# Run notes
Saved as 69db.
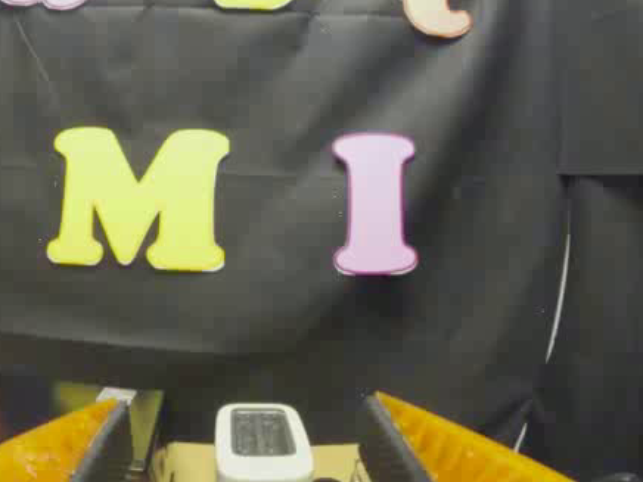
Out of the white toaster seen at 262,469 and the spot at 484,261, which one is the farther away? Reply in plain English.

Looks like the spot at 484,261.

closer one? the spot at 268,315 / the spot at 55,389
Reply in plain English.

That would be the spot at 55,389.

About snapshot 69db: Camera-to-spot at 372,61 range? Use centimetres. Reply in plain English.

Roughly 90.7 centimeters from the viewpoint.

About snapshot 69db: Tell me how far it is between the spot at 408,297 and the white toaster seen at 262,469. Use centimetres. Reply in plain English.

Around 52.4 centimeters, point to point.

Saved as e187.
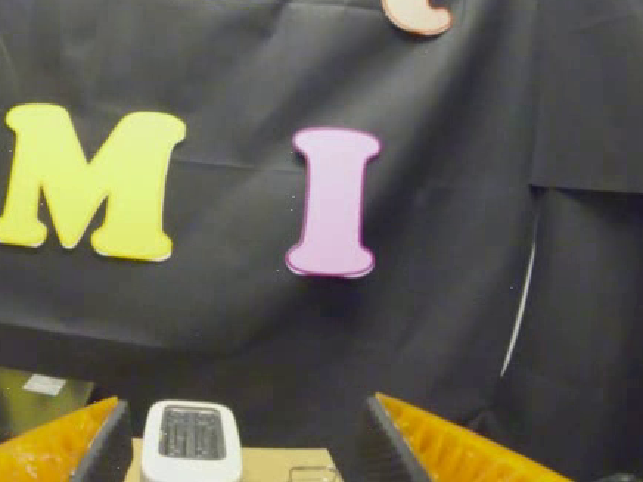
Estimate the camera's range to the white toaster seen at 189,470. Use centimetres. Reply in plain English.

Estimated at 46.4 centimeters.

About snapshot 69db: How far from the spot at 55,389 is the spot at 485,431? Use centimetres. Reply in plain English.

Approximately 89.6 centimeters.

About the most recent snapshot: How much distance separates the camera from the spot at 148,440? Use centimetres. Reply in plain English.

51.0 centimeters or so.

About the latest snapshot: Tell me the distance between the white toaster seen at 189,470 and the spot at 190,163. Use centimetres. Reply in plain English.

Close to 58.9 centimeters.

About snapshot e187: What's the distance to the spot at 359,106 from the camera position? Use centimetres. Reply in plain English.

It's 87.7 centimeters away.

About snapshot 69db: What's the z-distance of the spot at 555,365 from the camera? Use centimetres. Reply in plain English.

Roughly 93.2 centimeters.

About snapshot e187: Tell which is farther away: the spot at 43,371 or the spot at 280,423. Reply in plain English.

The spot at 280,423, it's more distant.

